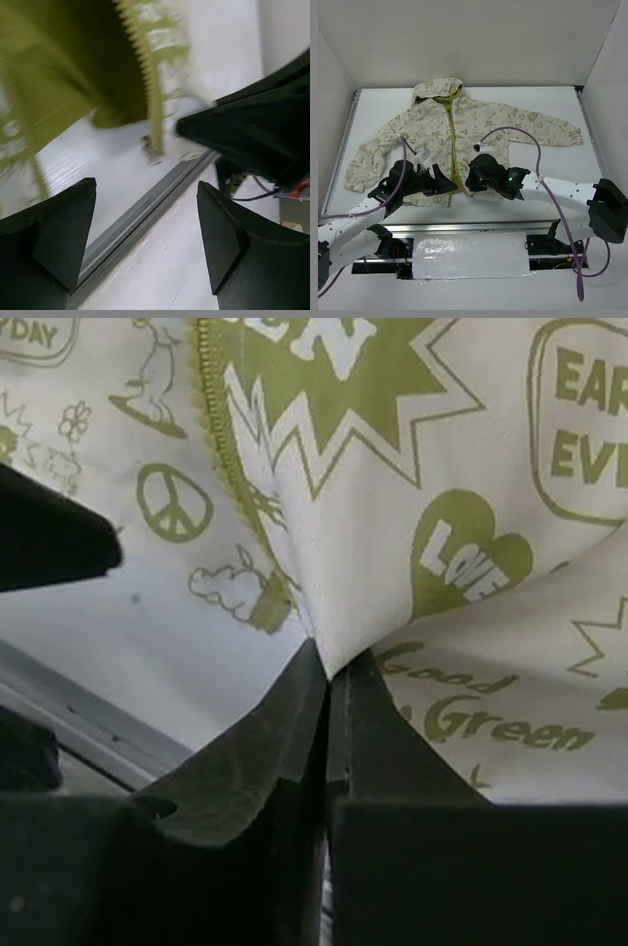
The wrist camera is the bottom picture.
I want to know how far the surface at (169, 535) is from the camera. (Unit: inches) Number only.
11.4
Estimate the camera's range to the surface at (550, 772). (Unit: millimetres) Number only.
201
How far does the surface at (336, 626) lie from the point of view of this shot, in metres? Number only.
0.129
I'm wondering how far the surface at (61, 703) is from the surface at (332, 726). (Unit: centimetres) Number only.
25.8
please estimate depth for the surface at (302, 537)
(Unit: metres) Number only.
0.129
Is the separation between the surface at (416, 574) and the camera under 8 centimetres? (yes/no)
No.
